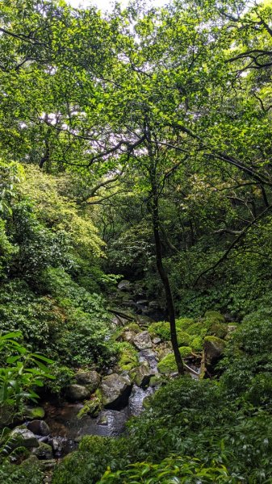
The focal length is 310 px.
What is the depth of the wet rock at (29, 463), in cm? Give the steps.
Edge pixels: (20, 464), (39, 464)
True size ≈ 33.0 cm
Size in the image = 39 - 20 = 19 px
Distance = focal length * true size / size in the image = 310 * 33.0 / 19 = 538.4 cm
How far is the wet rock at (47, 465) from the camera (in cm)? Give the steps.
Edge pixels: (40, 463), (56, 463)
True size ≈ 31.8 cm
Size in the image = 56 - 40 = 16 px
Distance = focal length * true size / size in the image = 310 * 31.8 / 16 = 616.1 cm
